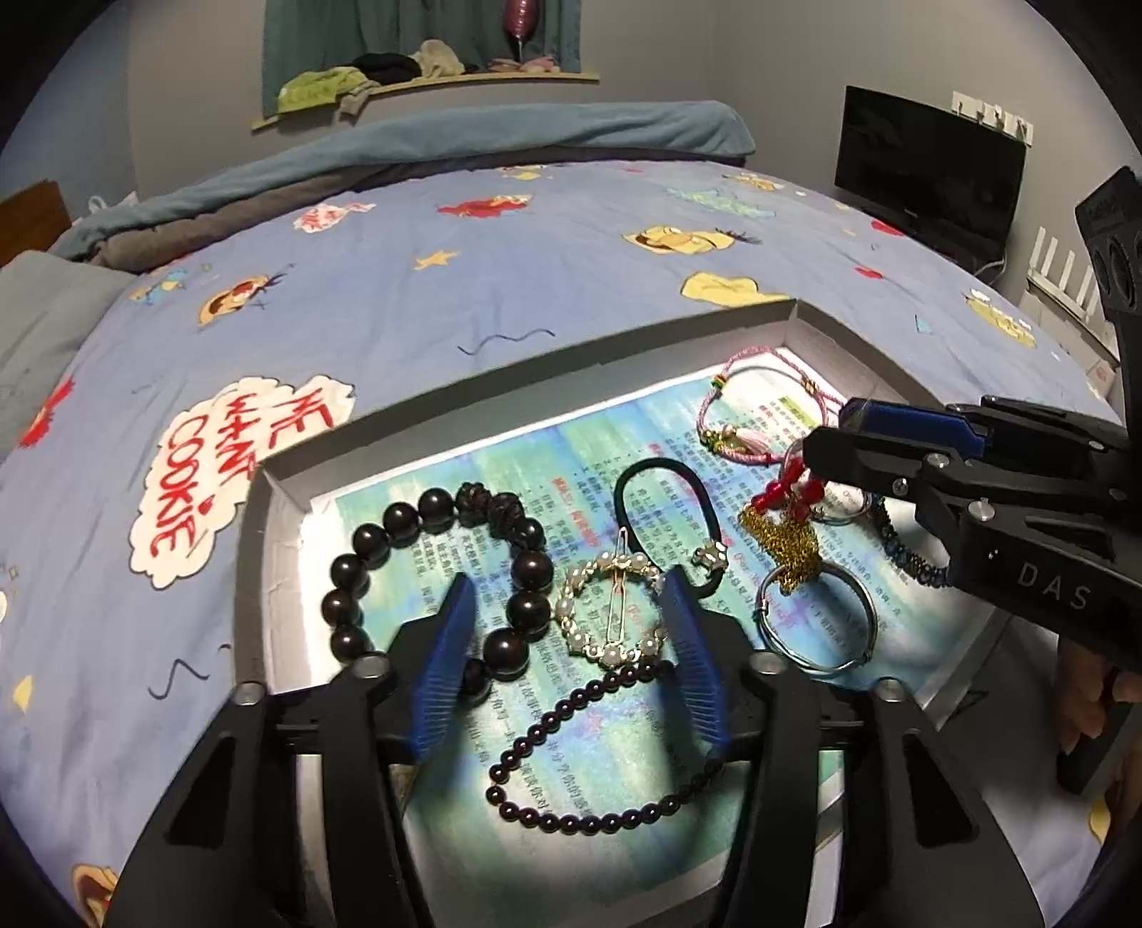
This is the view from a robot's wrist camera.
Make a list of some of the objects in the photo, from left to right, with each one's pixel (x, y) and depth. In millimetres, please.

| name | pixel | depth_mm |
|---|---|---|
| gray shallow box | [270, 642] | 113 |
| black bead bracelet | [505, 657] | 120 |
| blue blanket | [711, 129] | 820 |
| black hair tie | [712, 556] | 149 |
| pink braided bracelet | [742, 446] | 186 |
| silver bangle | [769, 634] | 129 |
| black bead bracelet | [924, 573] | 134 |

